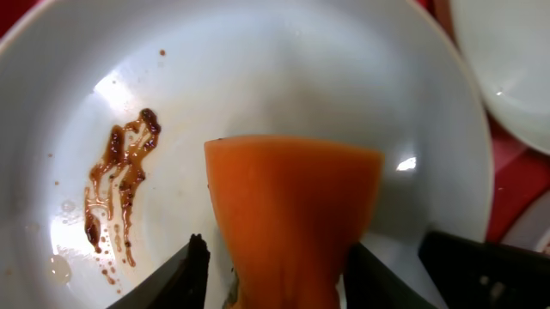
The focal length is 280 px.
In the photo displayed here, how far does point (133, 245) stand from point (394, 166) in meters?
0.113

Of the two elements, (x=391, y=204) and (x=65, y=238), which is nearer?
(x=65, y=238)

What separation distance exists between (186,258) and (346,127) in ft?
0.250

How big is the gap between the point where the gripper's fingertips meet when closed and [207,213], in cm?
3.3

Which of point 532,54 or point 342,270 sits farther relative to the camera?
point 532,54

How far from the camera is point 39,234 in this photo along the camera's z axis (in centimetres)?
10.3

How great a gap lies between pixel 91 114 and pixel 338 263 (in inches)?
3.82

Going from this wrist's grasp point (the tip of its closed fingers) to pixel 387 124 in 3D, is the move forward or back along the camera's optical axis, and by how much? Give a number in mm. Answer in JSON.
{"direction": "forward", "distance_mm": 21}

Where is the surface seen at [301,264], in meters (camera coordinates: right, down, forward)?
(0.007, 0.032, 0.081)

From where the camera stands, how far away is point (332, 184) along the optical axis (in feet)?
0.297

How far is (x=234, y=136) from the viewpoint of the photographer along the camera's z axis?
106 millimetres

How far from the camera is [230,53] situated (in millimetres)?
98

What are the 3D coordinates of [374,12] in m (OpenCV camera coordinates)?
(0.036, -0.052, 0.100)

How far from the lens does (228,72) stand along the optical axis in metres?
0.100

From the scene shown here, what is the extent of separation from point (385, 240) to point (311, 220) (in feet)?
0.207

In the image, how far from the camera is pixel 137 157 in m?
0.102

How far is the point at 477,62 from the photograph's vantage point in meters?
0.112

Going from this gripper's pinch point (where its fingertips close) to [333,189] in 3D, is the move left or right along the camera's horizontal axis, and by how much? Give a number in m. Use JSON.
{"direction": "right", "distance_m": 0.020}

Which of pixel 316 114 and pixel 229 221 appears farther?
pixel 316 114

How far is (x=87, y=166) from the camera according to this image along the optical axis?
0.100m

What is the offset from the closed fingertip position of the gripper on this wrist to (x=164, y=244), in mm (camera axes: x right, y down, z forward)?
(-44, 2, 17)

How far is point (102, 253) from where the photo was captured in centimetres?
10.8

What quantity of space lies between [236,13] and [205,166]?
0.183ft

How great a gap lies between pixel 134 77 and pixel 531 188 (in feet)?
0.627

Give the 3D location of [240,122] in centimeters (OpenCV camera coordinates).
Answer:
(-1.3, -1.3, 10.5)
